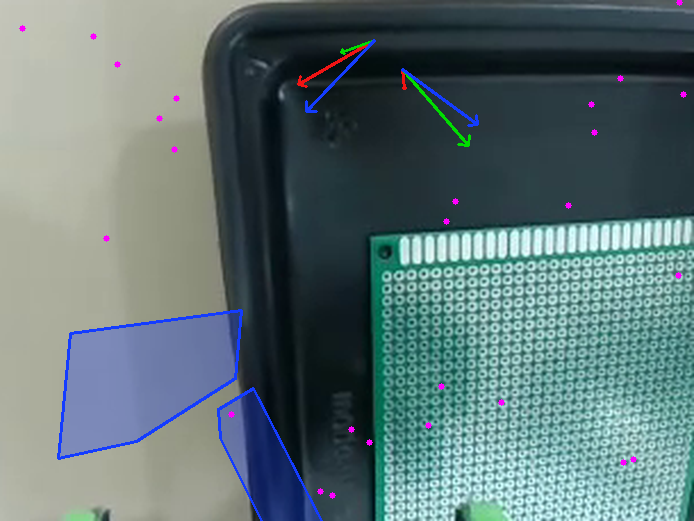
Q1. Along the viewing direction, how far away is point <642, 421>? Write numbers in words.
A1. seven inches

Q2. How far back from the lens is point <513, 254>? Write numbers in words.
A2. six inches

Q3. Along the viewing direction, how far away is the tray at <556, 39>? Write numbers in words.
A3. five inches

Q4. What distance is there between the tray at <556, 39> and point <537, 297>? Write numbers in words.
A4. two inches

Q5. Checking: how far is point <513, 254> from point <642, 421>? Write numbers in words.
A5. two inches

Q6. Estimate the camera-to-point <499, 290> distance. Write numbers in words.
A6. seven inches

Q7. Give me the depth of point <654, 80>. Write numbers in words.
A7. six inches

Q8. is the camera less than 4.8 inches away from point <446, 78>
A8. no

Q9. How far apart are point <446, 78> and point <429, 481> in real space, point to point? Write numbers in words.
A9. three inches

